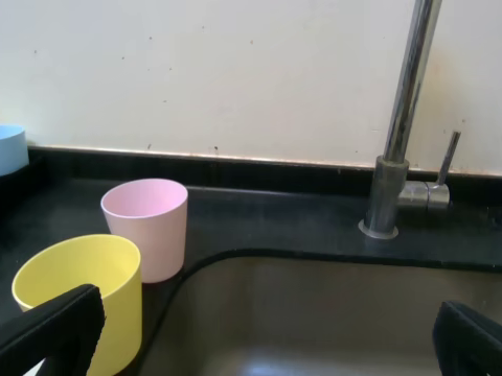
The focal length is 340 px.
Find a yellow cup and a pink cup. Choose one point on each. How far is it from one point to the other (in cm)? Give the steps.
Yellow cup: pixel (94, 259), depth ~ 26.3 cm
Pink cup: pixel (145, 204), depth ~ 33.9 cm
Difference across the image ~ 4.2 cm
Depth difference = 33.9 - 26.3 = 7.6 cm
Distance = sqrt(difference across the image**2 + depth difference**2) = sqrt(4.2**2 + 7.6**2) = 8.7 cm
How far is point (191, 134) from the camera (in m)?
0.49
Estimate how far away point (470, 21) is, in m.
0.41
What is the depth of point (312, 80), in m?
0.45
